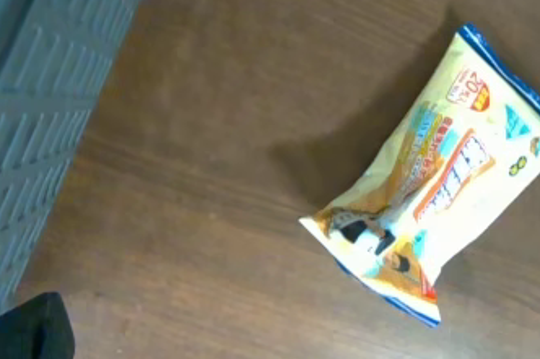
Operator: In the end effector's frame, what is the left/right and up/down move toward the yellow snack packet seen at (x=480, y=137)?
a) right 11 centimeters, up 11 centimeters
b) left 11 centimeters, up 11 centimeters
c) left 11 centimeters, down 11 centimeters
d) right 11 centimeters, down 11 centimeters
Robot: d)
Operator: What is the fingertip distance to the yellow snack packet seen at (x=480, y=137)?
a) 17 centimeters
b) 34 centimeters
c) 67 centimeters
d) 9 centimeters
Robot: b)
